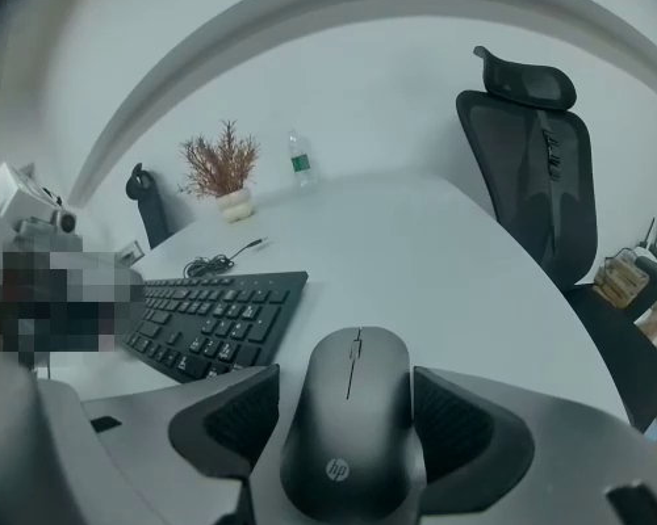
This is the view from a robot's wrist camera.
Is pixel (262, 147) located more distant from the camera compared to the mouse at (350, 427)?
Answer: yes
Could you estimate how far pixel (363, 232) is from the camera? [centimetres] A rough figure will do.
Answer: 28 cm
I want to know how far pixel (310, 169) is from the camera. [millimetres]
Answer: 787 mm
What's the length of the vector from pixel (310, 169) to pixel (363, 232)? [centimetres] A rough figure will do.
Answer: 62 cm
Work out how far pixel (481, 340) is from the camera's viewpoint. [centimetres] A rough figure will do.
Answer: 11 cm
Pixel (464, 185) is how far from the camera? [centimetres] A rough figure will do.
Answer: 67 cm
